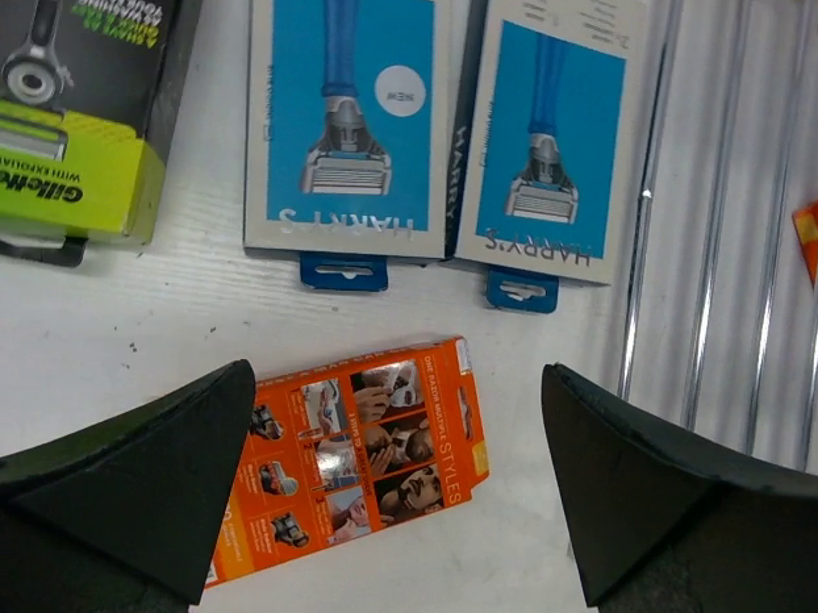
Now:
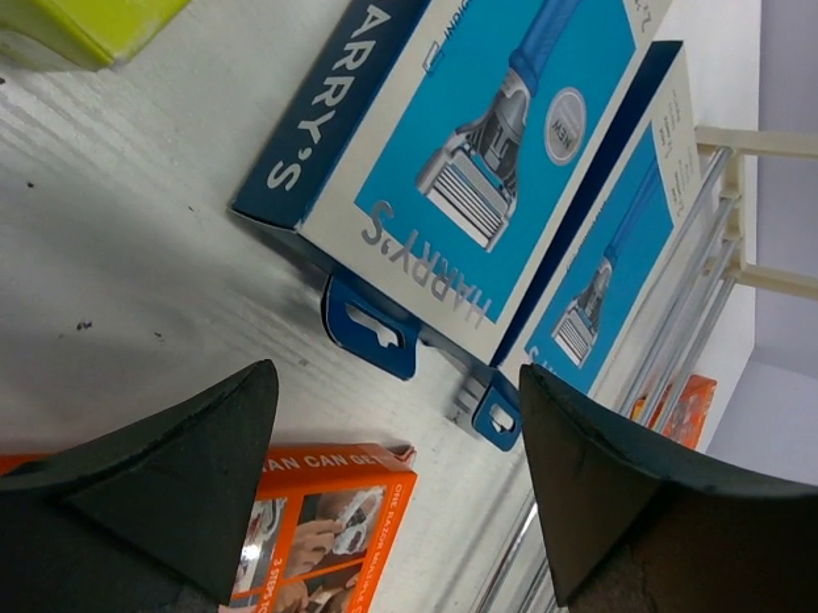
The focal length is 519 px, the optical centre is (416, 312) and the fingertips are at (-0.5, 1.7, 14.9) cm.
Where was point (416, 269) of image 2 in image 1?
[331, 230]
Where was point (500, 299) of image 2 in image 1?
[420, 214]
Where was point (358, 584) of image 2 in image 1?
[432, 426]
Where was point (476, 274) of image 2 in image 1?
[385, 210]
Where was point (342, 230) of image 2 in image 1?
[272, 234]
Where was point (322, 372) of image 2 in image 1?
[352, 310]
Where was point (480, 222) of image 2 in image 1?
[366, 182]
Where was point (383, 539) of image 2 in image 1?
[436, 395]
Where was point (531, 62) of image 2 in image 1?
[341, 81]
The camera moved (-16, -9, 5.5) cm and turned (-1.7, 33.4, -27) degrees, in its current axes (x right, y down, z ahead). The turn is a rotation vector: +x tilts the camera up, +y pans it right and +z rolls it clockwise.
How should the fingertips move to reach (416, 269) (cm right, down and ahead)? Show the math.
Match in image 1: (331, 230)
Lens distortion: small
Without the rotation = (331, 230) rotated by (1.7, -33.4, 27) degrees = (27, 63)
Shift in x = 27 - 416 = -389 px
Pixels from centre = 27 - 416 = -389 px
Depth = (focal length × move right - pixels from centre × move ahead) / shift = (519 × (-16) - (-389) × 5.5) / (-389) = (-8304 - (-2139.5)) / (-389) = -6164.5 / (-389) = 15.8 cm
Right of the camera = (x - centre x) × depth / focal length = (416 - 416) × 15.8 / 519 = 0.0 cm
Down from the camera = (y - centre y) × depth / focal length = (269 - 312) × 15.8 / 519 = -1.3 cm
From the fingertips = (right, down, depth) - fingertips = (0.0, -1.3, 15.8) - (-0.5, 1.7, 14.9) = (0.5, -3.0, 0.9) cm
Would the fingertips close on that exact spot? no
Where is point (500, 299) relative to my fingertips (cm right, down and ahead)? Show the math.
Match in image 1: (420, 214)
Lens distortion: small
Without the rotation = (420, 214) rotated by (1.7, -33.4, 27) degrees = (154, 117)
Shift in x = 154 - 500 = -346 px
Pixels from centre = 154 - 416 = -262 px
Depth = (focal length × move right - pixels from centre × move ahead) / shift = (519 × (-16) - (-262) × 5.5) / (-346) = (-8304 - (-1441)) / (-346) = -6863 / (-346) = 19.8 cm
Right of the camera = (x - centre x) × depth / focal length = (500 - 416) × 19.8 / 519 = 3.2 cm
Down from the camera = (y - centre y) × depth / focal length = (299 - 312) × 19.8 / 519 = -0.5 cm
From the fingertips = (right, down, depth) - fingertips = (3.2, -0.5, 19.8) - (-0.5, 1.7, 14.9) = (3.7, -2.2, 4.9) cm
Would the fingertips close on that exact spot? no
